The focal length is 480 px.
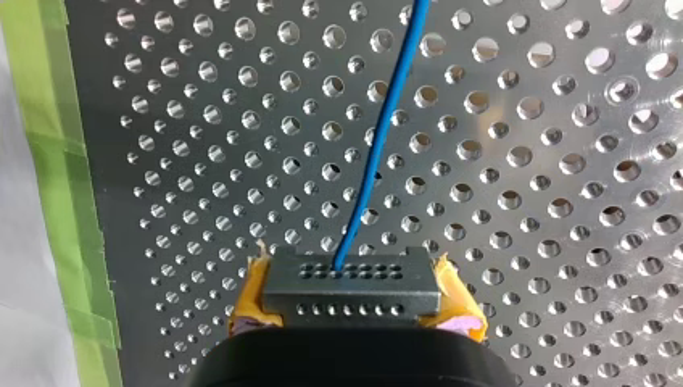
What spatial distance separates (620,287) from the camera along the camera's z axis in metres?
0.212

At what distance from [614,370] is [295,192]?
0.175 m

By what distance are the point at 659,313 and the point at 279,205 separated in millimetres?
179

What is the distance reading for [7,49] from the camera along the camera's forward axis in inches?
9.86

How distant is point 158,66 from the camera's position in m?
0.229

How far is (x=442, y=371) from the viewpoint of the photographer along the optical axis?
75 mm

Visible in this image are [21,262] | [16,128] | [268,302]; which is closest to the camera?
[268,302]

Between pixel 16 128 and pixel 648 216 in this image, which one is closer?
pixel 648 216

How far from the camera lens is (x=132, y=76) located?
0.772 ft

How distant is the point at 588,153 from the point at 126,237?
24.7 centimetres

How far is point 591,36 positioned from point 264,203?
0.159 m

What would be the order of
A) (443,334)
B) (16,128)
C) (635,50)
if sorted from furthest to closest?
(16,128) → (635,50) → (443,334)

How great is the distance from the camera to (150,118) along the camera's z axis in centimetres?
24.3

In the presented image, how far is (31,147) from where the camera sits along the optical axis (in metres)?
0.277

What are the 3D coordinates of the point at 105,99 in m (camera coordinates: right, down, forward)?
(-0.120, -0.054, 0.246)

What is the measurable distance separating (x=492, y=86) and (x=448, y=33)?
0.027m

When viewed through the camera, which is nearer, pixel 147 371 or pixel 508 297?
pixel 508 297

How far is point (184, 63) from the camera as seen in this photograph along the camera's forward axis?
224 mm

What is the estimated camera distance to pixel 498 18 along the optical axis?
179 mm

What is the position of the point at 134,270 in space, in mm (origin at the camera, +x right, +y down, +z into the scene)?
(-128, 39, 298)

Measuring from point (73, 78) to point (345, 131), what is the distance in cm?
14.4

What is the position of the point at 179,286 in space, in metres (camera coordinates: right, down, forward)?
(-0.099, 0.048, 0.292)

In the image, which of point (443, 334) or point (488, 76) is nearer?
point (443, 334)
